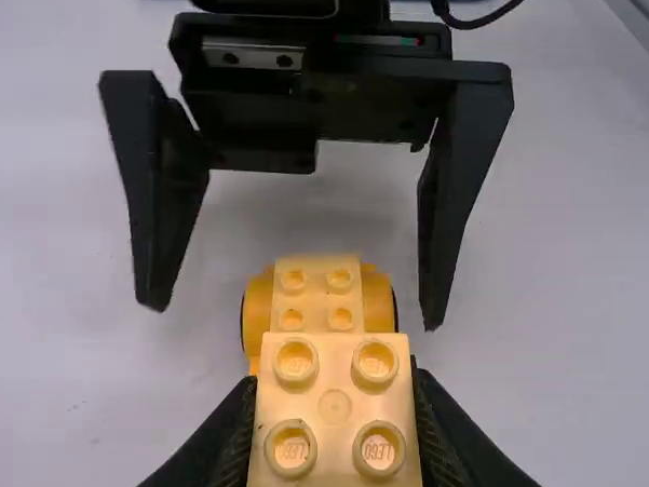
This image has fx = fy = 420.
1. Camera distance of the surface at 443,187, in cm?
13.7
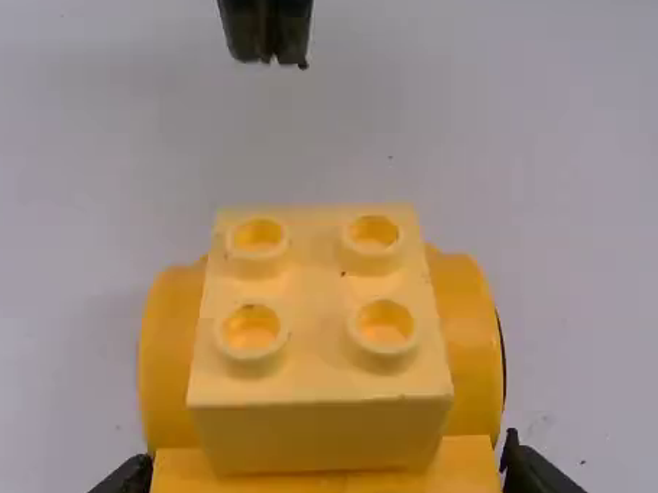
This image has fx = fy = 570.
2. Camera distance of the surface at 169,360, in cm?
8.2
